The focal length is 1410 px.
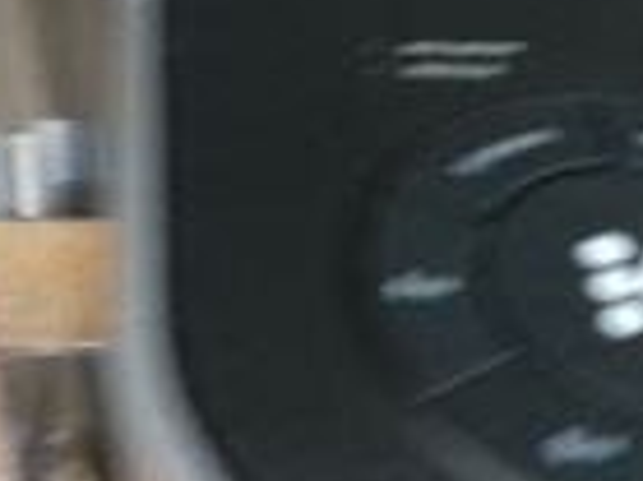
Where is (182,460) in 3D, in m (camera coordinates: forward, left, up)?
(0.138, 0.013, -0.021)

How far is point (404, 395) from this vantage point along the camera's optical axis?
5.67 inches

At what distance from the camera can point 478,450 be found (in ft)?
0.458

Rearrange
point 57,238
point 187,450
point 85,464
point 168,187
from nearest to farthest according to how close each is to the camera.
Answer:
point 187,450, point 168,187, point 57,238, point 85,464

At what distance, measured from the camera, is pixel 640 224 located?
16.3 cm

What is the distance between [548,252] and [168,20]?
61 mm

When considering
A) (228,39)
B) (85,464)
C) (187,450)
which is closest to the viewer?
(187,450)

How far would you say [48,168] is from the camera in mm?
293

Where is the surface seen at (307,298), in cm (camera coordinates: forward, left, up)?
(15.3, 0.1, -0.6)

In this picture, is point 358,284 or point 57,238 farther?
point 57,238

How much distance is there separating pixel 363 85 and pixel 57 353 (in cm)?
16.1

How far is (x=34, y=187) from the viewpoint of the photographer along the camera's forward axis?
292mm

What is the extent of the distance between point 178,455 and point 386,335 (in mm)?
26

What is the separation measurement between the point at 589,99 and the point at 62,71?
5.13 inches

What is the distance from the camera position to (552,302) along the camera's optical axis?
154 mm

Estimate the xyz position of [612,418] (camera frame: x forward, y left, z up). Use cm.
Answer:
(14.3, -3.0, -1.8)

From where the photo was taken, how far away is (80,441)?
366 mm

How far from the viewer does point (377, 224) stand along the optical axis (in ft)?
0.529

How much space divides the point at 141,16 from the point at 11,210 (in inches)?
4.26

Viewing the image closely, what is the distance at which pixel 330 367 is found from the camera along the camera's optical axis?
0.146m

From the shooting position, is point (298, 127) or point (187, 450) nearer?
point (187, 450)

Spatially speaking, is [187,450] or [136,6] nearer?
[187,450]

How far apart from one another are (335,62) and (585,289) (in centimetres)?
4.8
